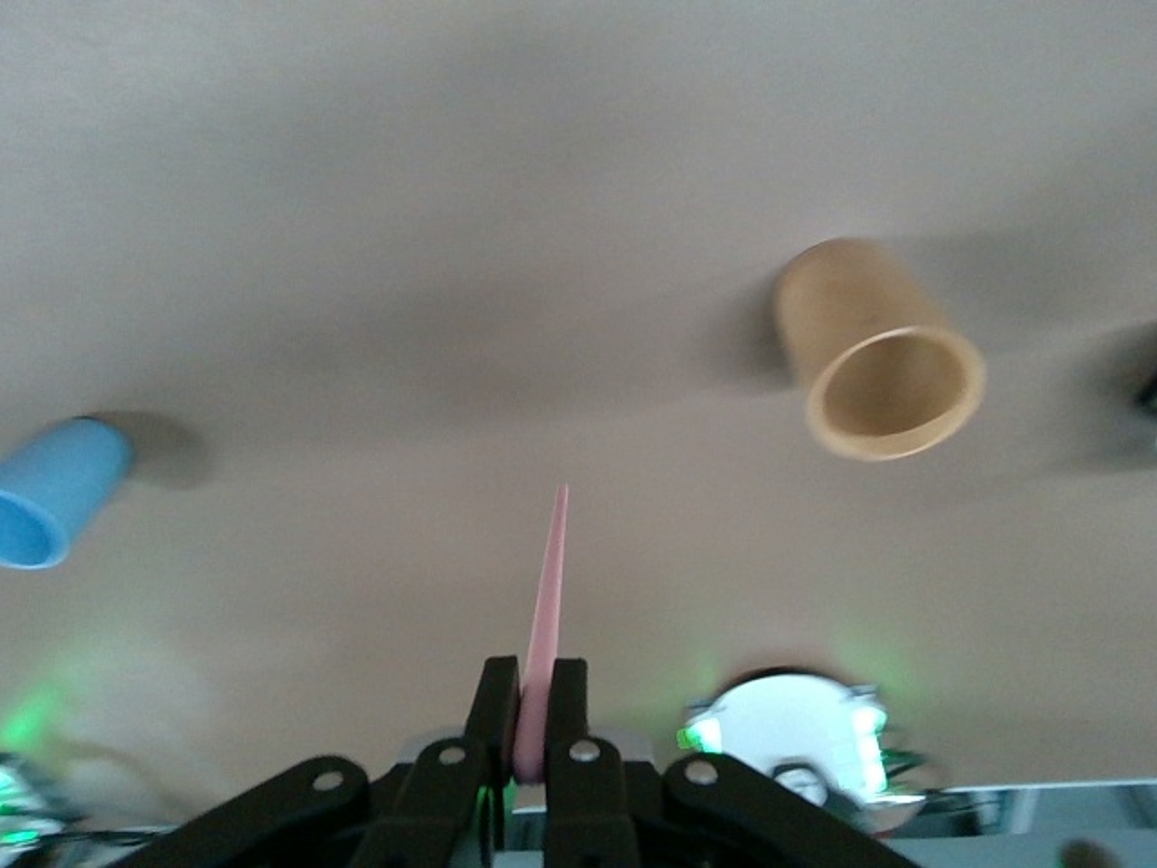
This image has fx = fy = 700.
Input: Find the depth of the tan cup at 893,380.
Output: 414 millimetres.
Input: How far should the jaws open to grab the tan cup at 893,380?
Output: 82 millimetres.
